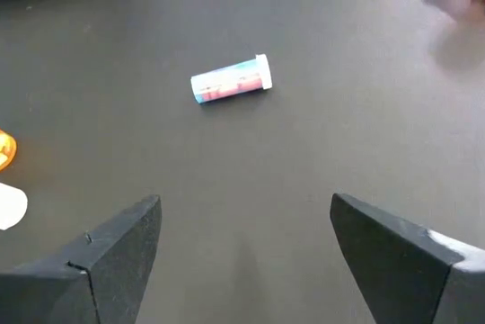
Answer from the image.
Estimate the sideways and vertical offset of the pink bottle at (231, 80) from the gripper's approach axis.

6 millimeters left and 34 millimeters up.

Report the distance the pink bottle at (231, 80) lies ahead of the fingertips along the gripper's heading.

145 millimeters forward.

